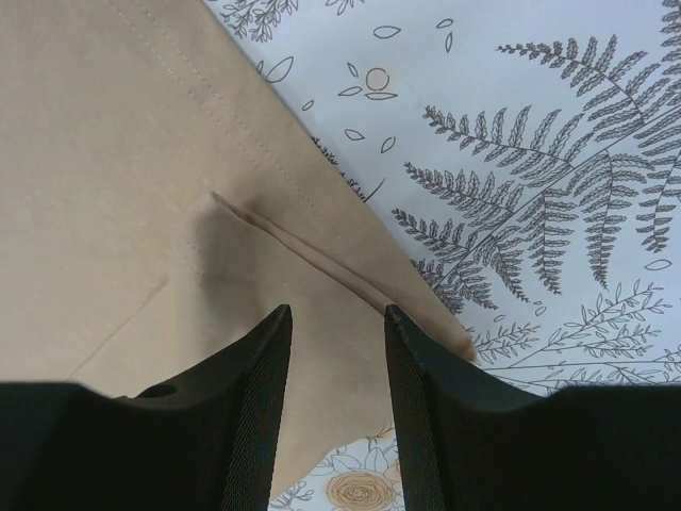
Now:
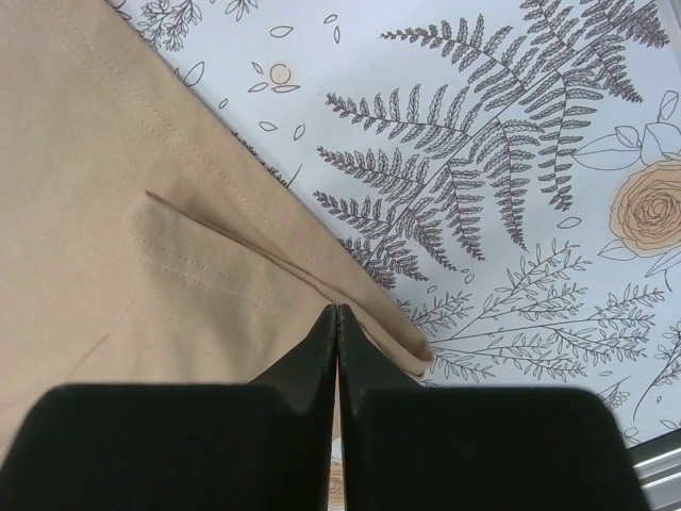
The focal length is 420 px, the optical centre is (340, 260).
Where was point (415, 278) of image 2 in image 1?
[484, 305]
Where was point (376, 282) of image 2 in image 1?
[442, 305]
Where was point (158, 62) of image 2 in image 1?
[240, 54]
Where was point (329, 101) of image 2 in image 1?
[426, 114]
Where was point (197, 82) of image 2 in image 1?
[281, 79]
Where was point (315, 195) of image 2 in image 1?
[394, 212]
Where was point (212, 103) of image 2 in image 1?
[295, 104]
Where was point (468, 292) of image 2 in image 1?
[537, 324]
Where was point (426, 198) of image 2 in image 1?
[512, 227]
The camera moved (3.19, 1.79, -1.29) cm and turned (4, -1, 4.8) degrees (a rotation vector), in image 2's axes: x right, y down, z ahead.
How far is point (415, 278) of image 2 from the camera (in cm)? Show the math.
In image 1: (484, 305)
Lens distortion: small
Corrected for the turn = (484, 305) rotated by (-4, 1, -4.8) degrees = (498, 323)
Disparity in x = 498 - 415 = 83 px
Pixels from centre = 498 - 340 = 158 px
Depth = (focal length * move right - pixels from centre * move ahead) / disparity = (420 * 3.19 - 158 * (-1.29)) / 83 = (1339.8 - (-203.82)) / 83 = 1543.62 / 83 = 18.6 cm
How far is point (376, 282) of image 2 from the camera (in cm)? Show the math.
In image 1: (442, 305)
Lens distortion: small
Corrected for the turn = (442, 305) rotated by (-4, 1, -4.8) degrees = (455, 326)
Disparity in x = 455 - 376 = 79 px
Pixels from centre = 455 - 340 = 115 px
Depth = (focal length * move right - pixels from centre * move ahead) / disparity = (420 * 3.19 - 115 * (-1.29)) / 79 = (1339.8 - (-148.35)) / 79 = 1488.15 / 79 = 18.8 cm
